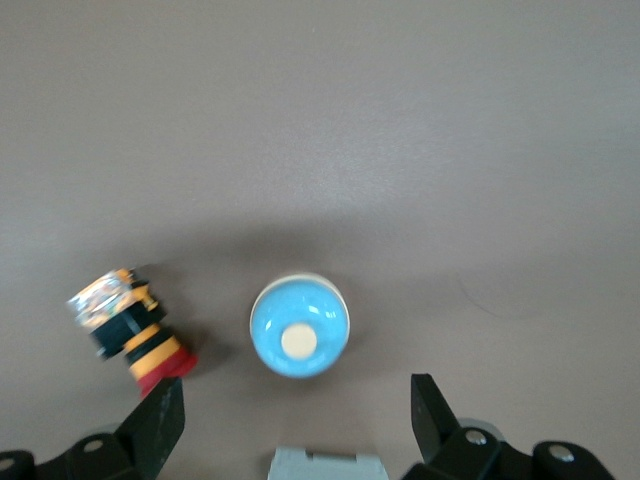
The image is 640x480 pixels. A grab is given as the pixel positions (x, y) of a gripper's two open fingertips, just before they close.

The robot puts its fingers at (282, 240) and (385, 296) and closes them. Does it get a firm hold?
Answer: No

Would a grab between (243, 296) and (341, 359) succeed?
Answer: Yes

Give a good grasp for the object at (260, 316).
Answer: [[235, 318], [363, 324]]

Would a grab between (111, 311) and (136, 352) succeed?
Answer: No

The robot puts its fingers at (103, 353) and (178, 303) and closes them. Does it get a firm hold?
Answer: Yes

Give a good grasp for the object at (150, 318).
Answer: [[85, 349], [188, 294]]

